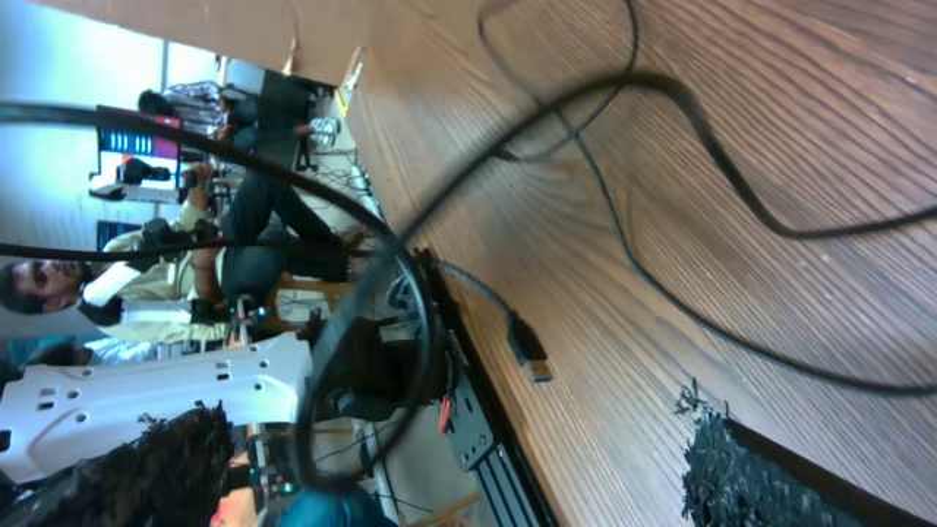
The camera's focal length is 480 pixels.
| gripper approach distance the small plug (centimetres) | 28.9 |
